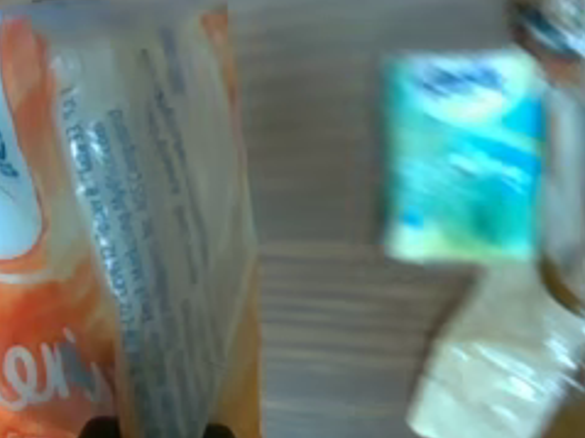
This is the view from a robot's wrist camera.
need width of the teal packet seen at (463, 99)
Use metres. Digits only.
0.051
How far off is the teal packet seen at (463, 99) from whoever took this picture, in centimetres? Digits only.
27.3
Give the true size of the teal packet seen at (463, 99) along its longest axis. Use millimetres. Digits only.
73
